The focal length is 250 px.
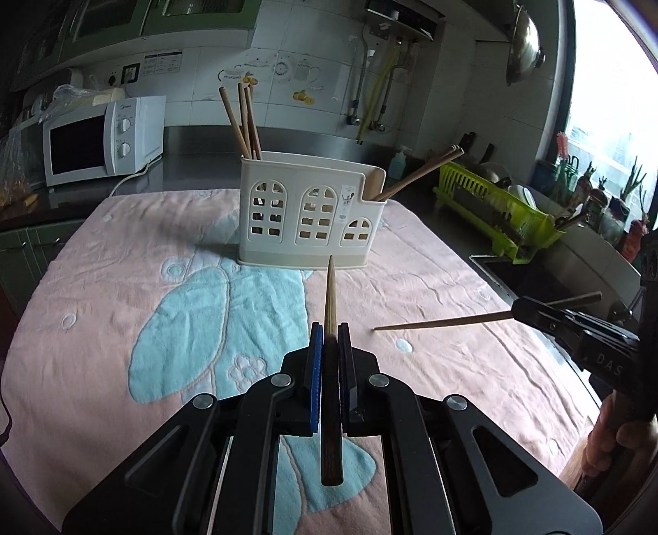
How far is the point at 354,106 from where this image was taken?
98.8 cm

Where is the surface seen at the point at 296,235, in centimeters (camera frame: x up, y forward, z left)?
(3.9, 32.1, 4.5)

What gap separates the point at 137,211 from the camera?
0.38 meters

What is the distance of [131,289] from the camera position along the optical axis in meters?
0.24

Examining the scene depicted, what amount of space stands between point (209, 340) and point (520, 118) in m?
1.23

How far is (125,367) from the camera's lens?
0.16 metres

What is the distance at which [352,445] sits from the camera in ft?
0.56

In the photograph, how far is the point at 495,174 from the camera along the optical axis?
0.72 metres

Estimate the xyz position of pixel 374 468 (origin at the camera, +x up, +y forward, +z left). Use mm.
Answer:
(-163, 154, -34)

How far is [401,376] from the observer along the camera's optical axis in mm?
236

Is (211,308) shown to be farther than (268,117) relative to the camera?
No

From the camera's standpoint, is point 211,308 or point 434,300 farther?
point 434,300

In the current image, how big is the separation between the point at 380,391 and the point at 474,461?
3.7 cm

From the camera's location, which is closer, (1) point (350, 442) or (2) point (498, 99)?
(1) point (350, 442)

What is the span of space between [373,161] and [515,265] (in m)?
0.84

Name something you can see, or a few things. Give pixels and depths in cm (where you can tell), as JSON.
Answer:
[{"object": "cream utensil holder", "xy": [309, 219], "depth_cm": 31.2}, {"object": "green dish rack", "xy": [497, 213], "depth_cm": 60.7}, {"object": "wooden chopstick", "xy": [330, 296]}, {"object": "white microwave", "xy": [98, 140]}]

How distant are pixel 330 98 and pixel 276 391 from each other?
3.844 ft

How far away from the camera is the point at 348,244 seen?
352 millimetres
